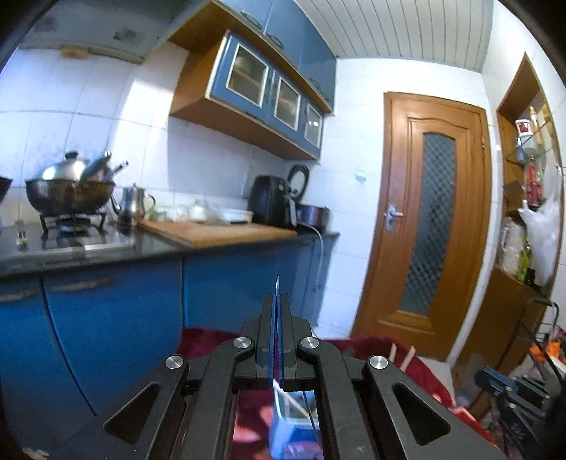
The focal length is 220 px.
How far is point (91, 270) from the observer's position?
32.6cm

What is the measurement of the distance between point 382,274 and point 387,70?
1649mm

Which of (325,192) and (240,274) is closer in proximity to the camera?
(240,274)

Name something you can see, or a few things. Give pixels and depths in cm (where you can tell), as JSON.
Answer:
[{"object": "steel fork", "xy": [277, 288]}, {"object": "box", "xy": [287, 425], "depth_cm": 17.4}]

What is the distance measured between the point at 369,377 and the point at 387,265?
1505 millimetres

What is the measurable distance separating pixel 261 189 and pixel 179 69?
841 millimetres

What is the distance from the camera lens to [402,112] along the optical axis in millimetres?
1196

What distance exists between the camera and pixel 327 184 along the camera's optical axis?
1.59m

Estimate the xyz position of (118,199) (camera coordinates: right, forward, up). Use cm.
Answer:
(-68.0, 73.6, 18.4)

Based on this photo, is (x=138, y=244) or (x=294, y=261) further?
(x=294, y=261)

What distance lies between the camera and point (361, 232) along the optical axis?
4.863 ft

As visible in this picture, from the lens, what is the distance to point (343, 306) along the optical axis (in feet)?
5.20

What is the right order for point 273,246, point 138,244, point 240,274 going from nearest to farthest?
point 138,244 < point 240,274 < point 273,246

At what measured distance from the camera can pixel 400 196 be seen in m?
1.29

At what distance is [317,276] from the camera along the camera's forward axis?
4.722 ft

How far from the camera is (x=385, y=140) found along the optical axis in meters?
1.30

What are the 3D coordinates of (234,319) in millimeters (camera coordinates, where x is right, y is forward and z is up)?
(-163, 776, -291)

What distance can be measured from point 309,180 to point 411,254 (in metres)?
0.95
